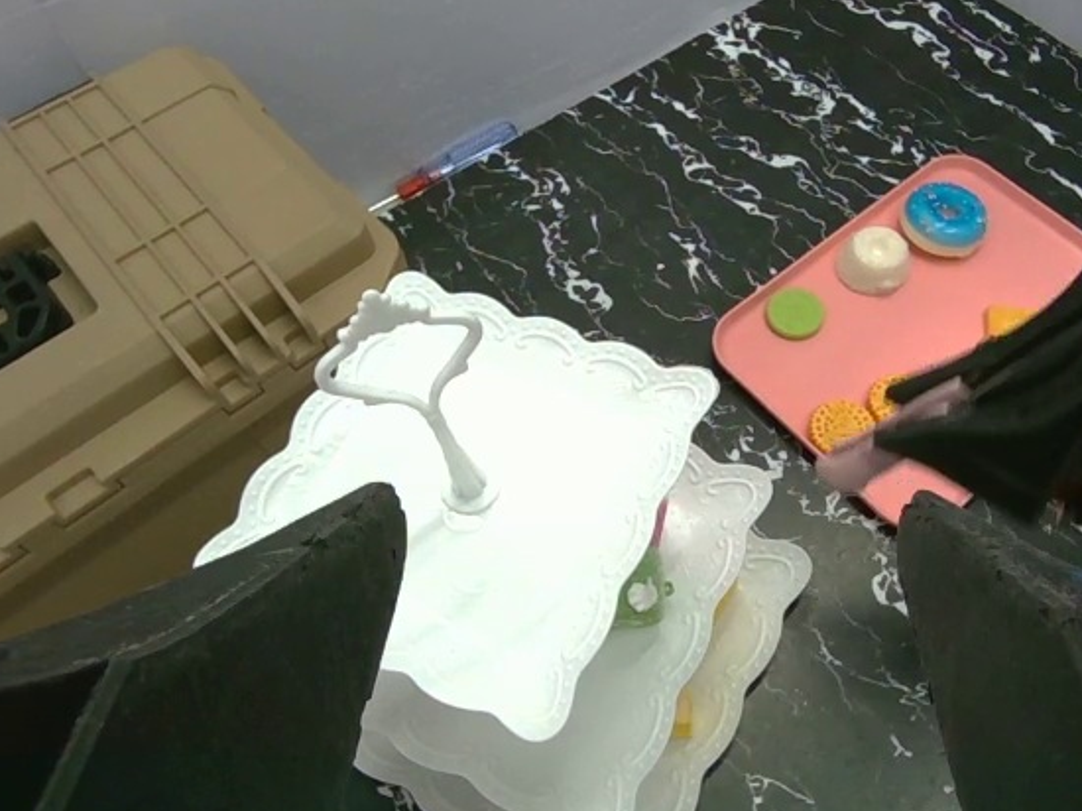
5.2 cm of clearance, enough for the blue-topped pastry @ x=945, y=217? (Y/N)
N
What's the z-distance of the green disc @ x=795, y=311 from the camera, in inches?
About 25.8 in.
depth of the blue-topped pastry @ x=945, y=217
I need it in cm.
Close to 67.6 cm.
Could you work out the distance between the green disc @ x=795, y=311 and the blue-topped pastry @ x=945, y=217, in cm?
About 14.7 cm, straight-line.
